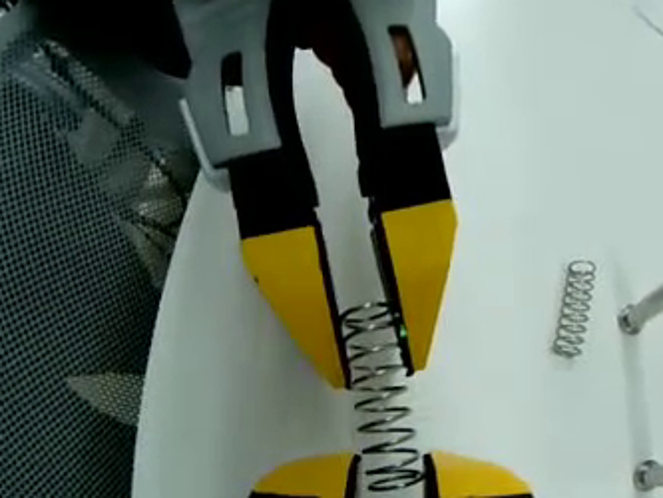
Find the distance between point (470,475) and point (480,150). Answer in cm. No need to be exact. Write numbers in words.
twenty-one centimetres
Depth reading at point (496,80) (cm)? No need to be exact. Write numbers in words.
twenty-seven centimetres
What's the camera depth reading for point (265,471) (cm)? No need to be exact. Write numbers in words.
eighteen centimetres
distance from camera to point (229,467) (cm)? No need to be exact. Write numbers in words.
eighteen centimetres
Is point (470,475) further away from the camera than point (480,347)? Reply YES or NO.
NO
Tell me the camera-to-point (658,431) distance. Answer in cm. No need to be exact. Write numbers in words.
fifteen centimetres
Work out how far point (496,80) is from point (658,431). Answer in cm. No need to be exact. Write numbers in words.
twenty-six centimetres
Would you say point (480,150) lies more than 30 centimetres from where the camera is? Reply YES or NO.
NO
